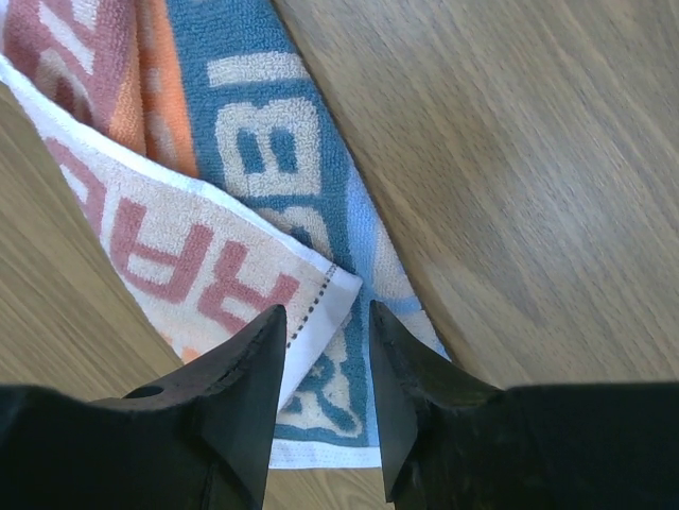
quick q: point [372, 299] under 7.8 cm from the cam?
no
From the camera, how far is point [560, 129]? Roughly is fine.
14 cm
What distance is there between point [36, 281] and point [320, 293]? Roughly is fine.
16 cm
